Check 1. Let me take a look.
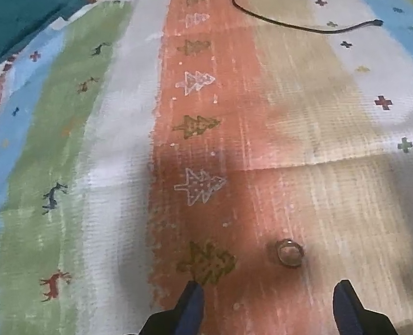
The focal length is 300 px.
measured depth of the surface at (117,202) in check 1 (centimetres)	25
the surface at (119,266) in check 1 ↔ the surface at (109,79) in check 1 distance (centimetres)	23
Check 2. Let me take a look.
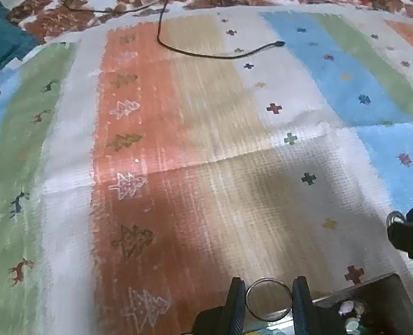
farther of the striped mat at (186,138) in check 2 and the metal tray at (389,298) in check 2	striped mat
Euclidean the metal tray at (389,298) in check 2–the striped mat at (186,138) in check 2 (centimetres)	27
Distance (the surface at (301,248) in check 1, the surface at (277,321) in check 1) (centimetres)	6
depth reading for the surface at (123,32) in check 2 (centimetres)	54
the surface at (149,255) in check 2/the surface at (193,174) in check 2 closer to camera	surface at (149,255) in check 2
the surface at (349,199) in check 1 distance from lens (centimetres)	22
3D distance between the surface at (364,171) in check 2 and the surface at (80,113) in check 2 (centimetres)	38
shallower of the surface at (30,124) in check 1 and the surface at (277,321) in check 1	surface at (277,321) in check 1
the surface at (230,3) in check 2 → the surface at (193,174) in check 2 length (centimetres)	50
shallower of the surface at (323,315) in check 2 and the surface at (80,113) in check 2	surface at (323,315) in check 2
